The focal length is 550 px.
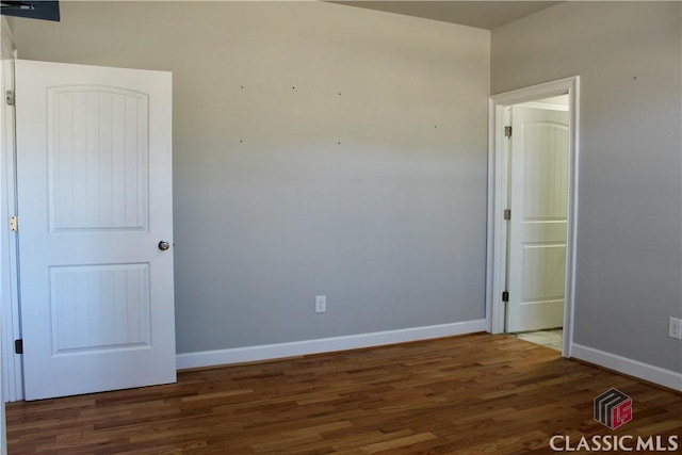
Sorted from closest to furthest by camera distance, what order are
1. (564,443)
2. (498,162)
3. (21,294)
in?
1. (564,443)
2. (21,294)
3. (498,162)

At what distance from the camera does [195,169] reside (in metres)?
3.61

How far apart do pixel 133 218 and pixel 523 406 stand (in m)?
2.50

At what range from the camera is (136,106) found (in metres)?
3.21

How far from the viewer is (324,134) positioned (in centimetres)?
400

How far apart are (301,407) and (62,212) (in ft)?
5.73

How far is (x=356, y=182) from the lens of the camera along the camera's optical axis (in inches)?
163

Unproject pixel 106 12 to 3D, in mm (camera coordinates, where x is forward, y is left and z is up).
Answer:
(3363, 1449, 1328)

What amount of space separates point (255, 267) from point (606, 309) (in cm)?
242

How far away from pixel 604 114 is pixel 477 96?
117cm

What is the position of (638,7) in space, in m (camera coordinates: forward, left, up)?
(3.43, -1.87, 1.38)

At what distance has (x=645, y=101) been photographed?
3420 millimetres

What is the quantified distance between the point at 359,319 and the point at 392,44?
2141 millimetres

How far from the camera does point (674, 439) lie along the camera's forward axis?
2.62 meters

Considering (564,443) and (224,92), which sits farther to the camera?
(224,92)

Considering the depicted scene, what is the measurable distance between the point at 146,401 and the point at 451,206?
8.98 ft

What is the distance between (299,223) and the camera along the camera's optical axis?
3.95 m

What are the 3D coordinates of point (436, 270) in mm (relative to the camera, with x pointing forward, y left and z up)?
(4496, -786, -351)

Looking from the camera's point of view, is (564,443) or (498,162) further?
(498,162)

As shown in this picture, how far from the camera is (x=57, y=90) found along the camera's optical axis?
3057 millimetres

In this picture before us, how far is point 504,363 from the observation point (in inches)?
151

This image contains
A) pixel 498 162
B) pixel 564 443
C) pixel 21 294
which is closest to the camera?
pixel 564 443
